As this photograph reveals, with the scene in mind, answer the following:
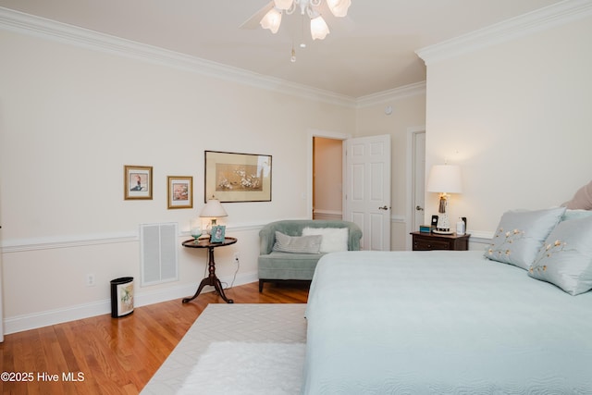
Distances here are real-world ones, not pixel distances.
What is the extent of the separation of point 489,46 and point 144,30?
340cm

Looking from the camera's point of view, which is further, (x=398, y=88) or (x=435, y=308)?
(x=398, y=88)

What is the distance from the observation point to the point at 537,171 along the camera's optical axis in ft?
10.4

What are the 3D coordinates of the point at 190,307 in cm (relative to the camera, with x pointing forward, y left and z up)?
(371, 114, -118)

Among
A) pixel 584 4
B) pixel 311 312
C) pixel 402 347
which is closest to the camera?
pixel 402 347

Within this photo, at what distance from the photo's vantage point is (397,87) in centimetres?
517

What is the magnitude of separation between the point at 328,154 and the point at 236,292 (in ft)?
10.9

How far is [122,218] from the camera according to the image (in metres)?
3.64

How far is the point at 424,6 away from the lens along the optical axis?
9.57 ft

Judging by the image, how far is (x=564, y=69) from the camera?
3004mm

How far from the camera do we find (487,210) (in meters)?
3.50

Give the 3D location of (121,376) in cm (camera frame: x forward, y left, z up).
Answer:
(232, 117, -120)

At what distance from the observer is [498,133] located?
11.2 ft

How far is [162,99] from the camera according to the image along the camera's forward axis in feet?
12.8

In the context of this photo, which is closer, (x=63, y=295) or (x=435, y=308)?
(x=435, y=308)

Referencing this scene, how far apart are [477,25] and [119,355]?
4221 millimetres

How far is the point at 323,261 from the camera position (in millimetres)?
2547

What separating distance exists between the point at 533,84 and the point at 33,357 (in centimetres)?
475

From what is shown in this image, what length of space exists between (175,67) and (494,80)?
3419mm

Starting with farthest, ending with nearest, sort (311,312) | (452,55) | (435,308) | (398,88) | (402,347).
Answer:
(398,88) > (452,55) > (311,312) > (435,308) > (402,347)

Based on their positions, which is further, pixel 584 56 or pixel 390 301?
pixel 584 56

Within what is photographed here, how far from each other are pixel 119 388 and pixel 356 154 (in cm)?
449

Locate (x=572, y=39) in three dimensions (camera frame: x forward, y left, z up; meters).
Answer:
(2.96, -2.36, 1.35)
